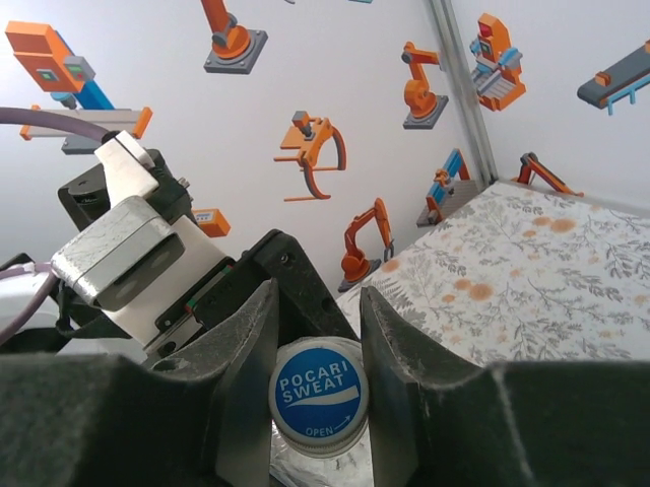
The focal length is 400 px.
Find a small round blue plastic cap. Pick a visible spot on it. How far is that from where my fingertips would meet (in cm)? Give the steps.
Where the fingertips would meet: pixel (322, 293), depth: about 14.9 cm
Small round blue plastic cap: pixel (319, 380), depth: about 11.0 cm
Ahead = object depth - fingertip depth = 11.0 - 14.9 = -3.9 cm
Right of the fingertips: about 0.0 cm
Down from the fingertips: about 1.9 cm
Distance = sqrt(ahead^2 + right^2 + down^2) = sqrt((-3.9)^2 + 0.0^2 + 1.9^2) = 4.3 cm
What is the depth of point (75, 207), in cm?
24.8
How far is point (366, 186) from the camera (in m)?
0.87
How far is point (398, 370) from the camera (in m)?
0.07
